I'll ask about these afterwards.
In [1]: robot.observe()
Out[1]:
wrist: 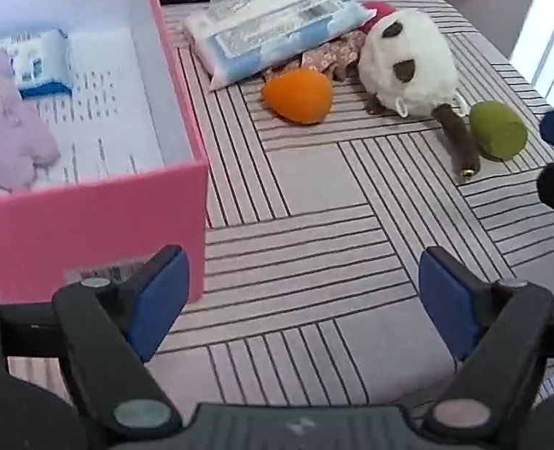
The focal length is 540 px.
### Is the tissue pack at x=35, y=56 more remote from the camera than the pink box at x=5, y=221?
yes

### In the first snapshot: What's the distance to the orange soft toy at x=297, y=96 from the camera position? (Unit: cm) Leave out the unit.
38.3

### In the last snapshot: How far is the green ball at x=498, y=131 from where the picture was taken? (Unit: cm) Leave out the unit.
38.0

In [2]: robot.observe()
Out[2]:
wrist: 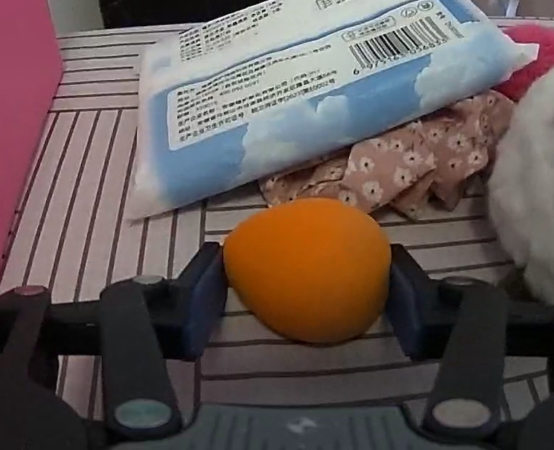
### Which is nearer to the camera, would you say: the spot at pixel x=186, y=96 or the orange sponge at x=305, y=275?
orange sponge at x=305, y=275

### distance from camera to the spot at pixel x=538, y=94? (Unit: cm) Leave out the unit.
14.1

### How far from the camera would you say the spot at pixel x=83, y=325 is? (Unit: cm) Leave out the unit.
9.6

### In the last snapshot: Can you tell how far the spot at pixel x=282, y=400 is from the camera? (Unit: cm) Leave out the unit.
14.8

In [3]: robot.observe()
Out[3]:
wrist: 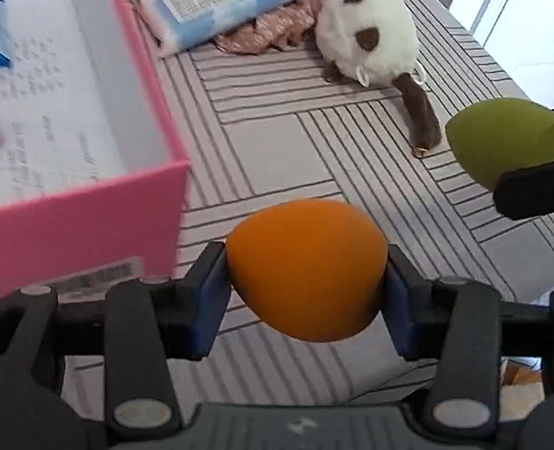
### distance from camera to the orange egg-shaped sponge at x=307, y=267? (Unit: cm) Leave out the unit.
13.7

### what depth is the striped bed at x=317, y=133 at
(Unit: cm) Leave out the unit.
36.8

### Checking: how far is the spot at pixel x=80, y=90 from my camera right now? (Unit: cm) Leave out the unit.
33.7

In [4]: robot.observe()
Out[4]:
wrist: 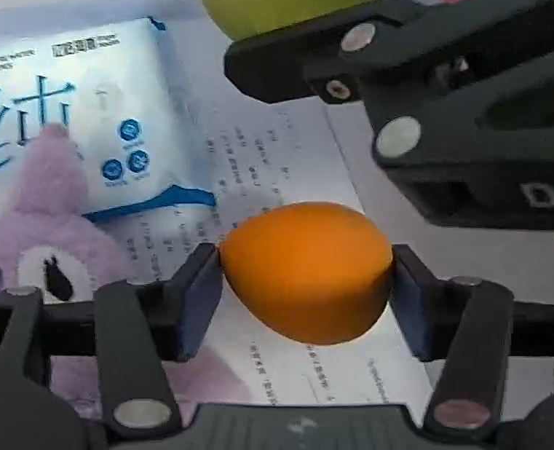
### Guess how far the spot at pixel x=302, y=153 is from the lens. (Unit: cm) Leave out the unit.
22.0

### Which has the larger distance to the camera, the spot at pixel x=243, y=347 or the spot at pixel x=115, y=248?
spot at pixel x=243, y=347

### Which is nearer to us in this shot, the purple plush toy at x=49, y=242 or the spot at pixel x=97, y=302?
spot at pixel x=97, y=302

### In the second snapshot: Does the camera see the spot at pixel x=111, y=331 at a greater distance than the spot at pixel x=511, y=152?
no

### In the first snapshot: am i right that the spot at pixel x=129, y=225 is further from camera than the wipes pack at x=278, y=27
no

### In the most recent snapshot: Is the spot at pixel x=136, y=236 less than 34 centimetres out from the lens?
yes

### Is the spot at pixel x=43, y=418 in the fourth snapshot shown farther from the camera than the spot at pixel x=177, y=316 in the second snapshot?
no

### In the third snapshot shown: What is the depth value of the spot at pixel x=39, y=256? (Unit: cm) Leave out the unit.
19.3

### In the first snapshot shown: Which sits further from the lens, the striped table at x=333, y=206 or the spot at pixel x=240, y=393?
striped table at x=333, y=206

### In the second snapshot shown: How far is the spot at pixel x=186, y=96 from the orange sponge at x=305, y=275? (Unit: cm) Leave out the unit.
9.3

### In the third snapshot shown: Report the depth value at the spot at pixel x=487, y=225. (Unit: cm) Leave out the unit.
35.1

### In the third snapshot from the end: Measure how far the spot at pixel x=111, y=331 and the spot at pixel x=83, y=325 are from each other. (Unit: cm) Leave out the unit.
1.0

